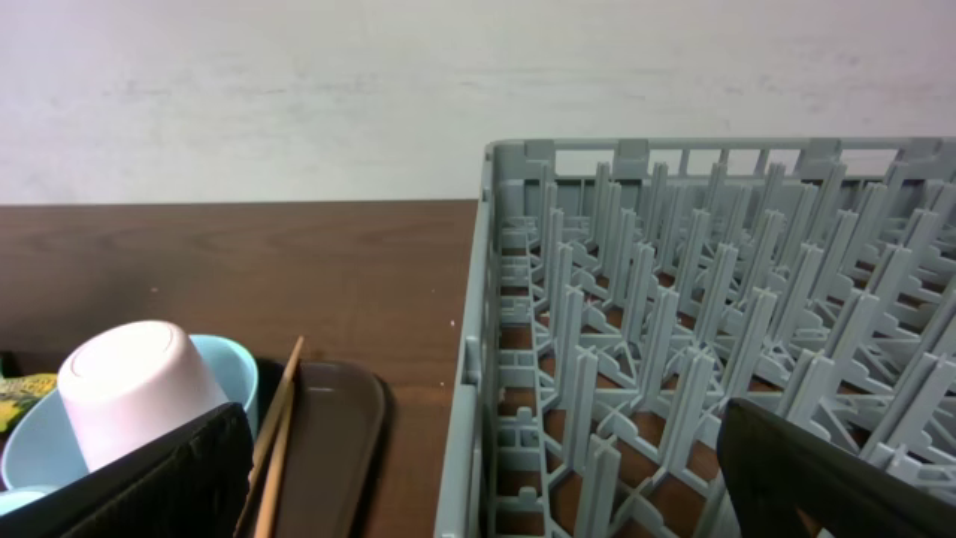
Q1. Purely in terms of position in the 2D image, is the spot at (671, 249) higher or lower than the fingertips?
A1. higher

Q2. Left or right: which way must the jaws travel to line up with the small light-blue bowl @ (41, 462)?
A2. left

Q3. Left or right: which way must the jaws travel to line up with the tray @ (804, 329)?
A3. right

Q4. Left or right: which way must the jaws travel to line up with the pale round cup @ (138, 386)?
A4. left

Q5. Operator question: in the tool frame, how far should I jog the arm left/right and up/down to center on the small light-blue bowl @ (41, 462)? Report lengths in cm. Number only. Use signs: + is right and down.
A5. (-22.8, 12.7)

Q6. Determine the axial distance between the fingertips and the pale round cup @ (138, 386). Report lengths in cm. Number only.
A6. 10.9

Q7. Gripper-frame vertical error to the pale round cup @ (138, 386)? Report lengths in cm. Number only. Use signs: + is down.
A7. 7.4

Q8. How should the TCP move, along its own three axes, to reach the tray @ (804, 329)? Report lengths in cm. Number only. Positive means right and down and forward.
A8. (24.1, 11.7, 23.2)

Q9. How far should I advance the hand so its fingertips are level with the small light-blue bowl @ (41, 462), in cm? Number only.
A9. 11.3

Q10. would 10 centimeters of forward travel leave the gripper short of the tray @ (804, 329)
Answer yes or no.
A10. yes

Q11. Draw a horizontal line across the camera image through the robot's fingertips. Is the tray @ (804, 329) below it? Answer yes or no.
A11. no

